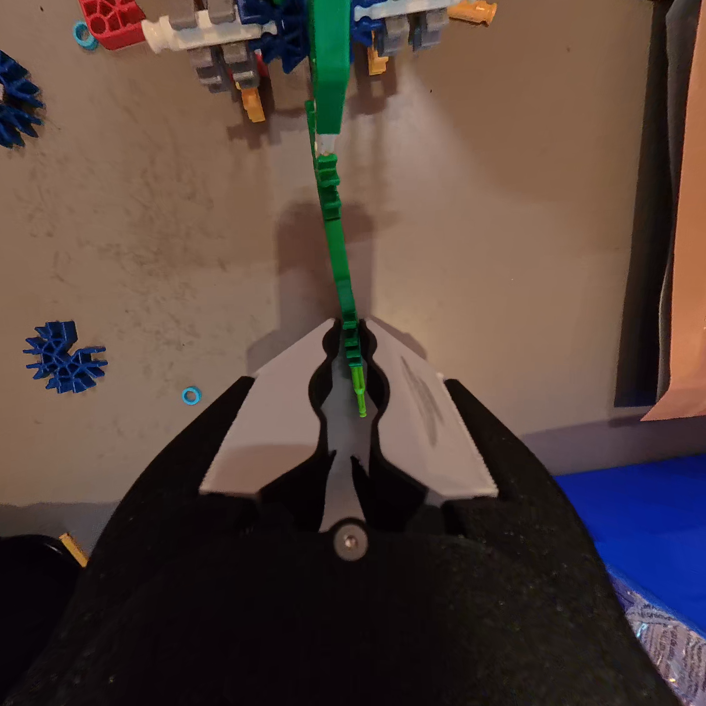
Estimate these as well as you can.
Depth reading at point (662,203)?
0.144 metres

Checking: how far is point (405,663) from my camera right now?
0.039 metres

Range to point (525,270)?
0.150 metres

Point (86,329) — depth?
0.157 metres

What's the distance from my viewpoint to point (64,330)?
0.150 metres

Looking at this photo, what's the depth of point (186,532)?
0.056 metres

